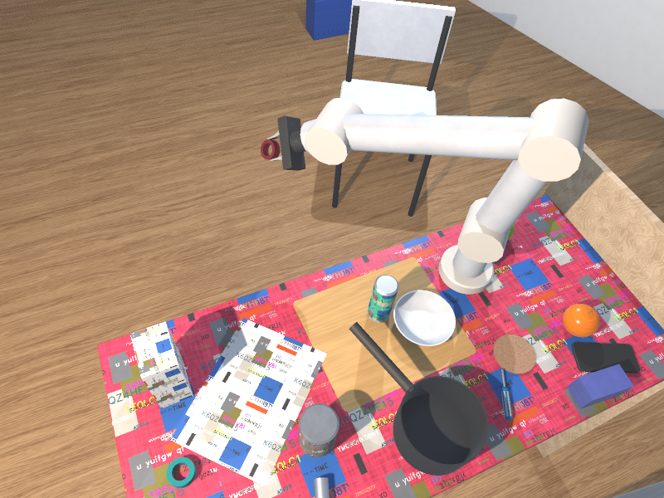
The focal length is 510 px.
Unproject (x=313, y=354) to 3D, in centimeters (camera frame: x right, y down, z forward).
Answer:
(-4.1, 23.5, 112.2)

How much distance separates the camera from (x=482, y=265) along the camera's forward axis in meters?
1.184

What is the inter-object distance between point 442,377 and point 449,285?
0.949 feet

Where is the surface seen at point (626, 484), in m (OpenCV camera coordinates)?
(1.073, 0.858, 1.842)

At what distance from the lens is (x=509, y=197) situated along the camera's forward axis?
3.232 feet

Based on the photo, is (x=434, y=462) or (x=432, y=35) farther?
(x=432, y=35)

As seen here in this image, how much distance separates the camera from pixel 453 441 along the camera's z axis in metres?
1.031

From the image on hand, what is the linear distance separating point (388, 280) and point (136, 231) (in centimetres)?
163.4

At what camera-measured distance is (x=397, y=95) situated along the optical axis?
2317mm

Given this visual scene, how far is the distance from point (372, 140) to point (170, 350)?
565mm

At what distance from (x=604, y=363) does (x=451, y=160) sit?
1.765 meters

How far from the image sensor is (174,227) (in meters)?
2.373

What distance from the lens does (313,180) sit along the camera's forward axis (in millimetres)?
2601

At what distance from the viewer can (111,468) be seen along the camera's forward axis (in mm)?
1762

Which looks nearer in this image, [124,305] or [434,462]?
[434,462]

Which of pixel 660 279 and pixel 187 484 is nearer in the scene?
pixel 187 484

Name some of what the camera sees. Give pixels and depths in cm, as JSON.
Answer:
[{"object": "phone", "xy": [604, 356], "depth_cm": 115.8}, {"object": "can", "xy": [383, 298], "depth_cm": 108.1}, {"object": "pot", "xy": [433, 417], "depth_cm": 105.6}]

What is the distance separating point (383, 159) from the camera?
2.720 m
